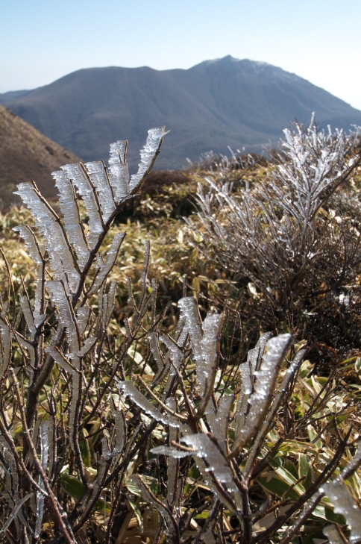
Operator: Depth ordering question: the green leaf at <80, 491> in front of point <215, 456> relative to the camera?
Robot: No.
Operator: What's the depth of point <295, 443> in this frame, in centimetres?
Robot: 87
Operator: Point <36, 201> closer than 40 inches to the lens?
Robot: Yes.
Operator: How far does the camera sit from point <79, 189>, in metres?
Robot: 0.54
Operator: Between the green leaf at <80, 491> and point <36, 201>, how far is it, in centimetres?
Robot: 49
